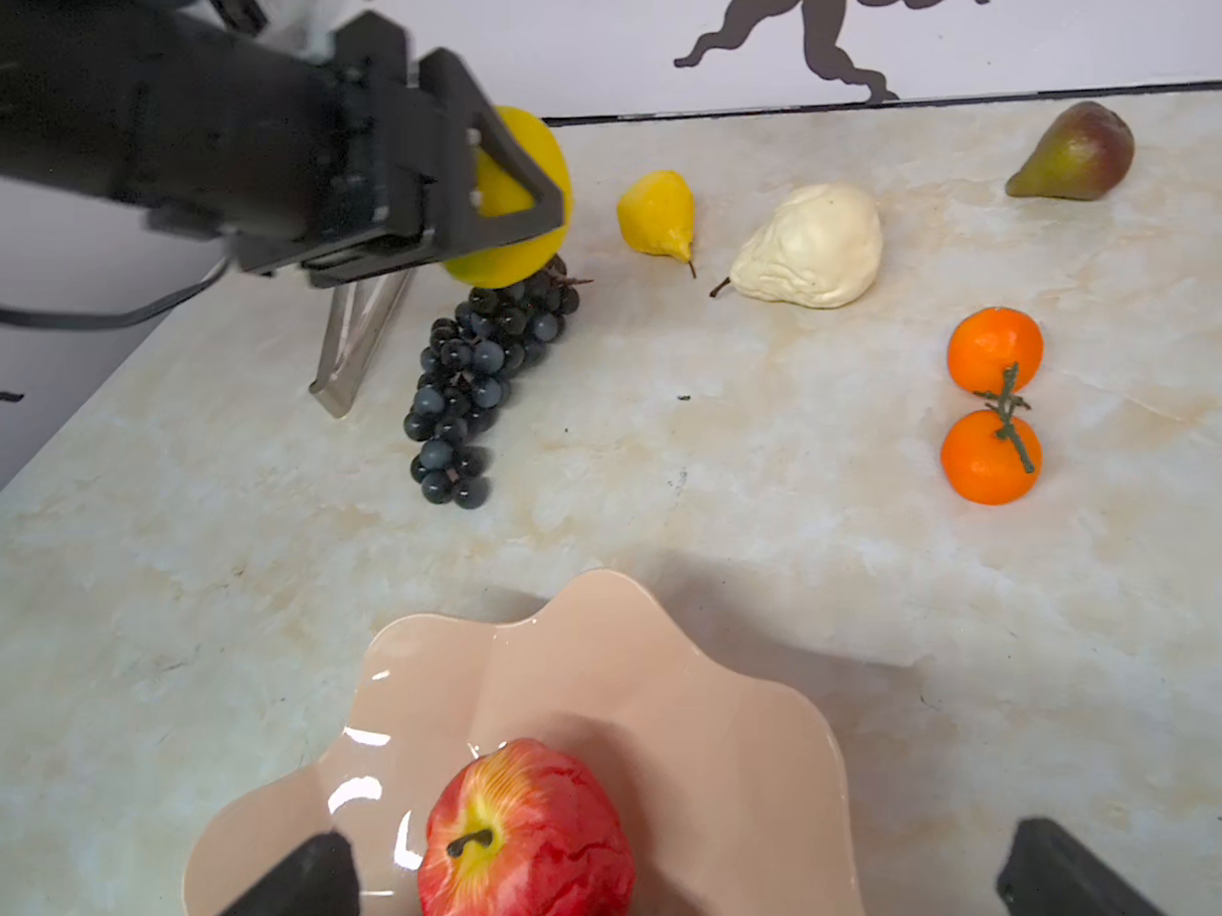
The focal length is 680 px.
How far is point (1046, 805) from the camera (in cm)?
25.0
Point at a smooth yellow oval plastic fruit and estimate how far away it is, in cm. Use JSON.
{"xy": [657, 206], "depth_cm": 45.2}
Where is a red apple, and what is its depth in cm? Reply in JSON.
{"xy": [529, 860], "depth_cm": 21.2}
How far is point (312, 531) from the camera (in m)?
0.42
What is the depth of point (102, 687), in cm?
39.5
